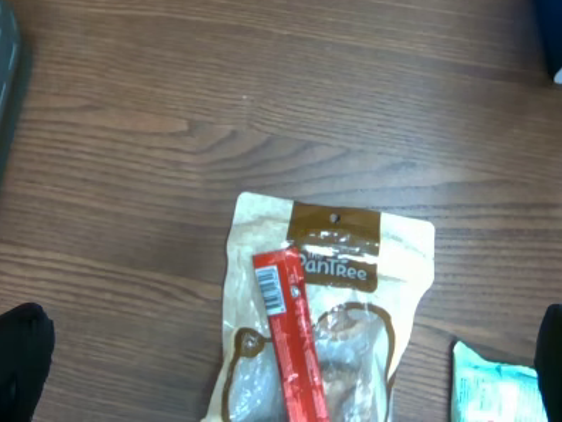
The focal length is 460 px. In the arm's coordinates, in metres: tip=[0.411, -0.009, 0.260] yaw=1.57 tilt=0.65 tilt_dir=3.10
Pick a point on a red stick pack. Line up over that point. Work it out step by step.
Red stick pack: pixel (278, 266)
Going straight down, the gripper lands at: (276, 281)
Offset right in the image: about 0.002 m
Offset up in the image: about 0.010 m
Image right, in the arm's axes = (cos(yaw), sin(yaw)) = (cos(1.57), sin(1.57)) = (0.001, 1.000)
Image up, in the arm's axes = (-sin(yaw), cos(yaw)) = (-1.000, 0.001)
Move = offset right * image right + offset up * image up = 0.002 * (0.001, 1.000) + 0.010 * (-1.000, 0.001) = (-0.010, 0.002) m
Goal = tip + move = (0.411, -0.009) + (-0.010, 0.002) = (0.401, -0.007) m
Distance to move = sqrt((-0.010)^2 + 0.002^2) = 0.010 m
Lined up before moving (within 0.02 m)? 0.010 < 0.02, so yes
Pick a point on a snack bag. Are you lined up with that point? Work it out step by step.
Snack bag: pixel (366, 249)
Going straight down, the gripper lands at: (276, 281)
Offset right in the image: about 0.067 m
Offset up in the image: about 0.023 m
Image right, in the arm's axes = (cos(yaw), sin(yaw)) = (cos(1.57), sin(1.57)) = (0.001, 1.000)
Image up, in the arm's axes = (-sin(yaw), cos(yaw)) = (-1.000, 0.001)
Move = offset right * image right + offset up * image up = 0.067 * (0.001, 1.000) + 0.023 * (-1.000, 0.001) = (-0.023, 0.067) m
Goal = tip + move = (0.411, -0.009) + (-0.023, 0.067) = (0.388, 0.058) m
Distance to move = sqrt((-0.023)^2 + 0.067^2) = 0.071 m
Lined up (within 0.02 m)? 0.071 >= 0.02, so no
